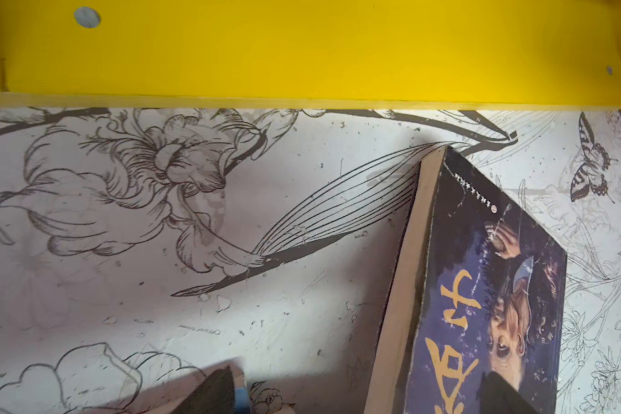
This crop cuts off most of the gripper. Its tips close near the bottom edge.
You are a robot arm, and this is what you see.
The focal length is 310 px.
In image terms, is the dark portrait book left of the end effector? No
How far forward, along the gripper's axis, is the dark portrait book from the tips of the jaws? About 7.4cm, forward only.
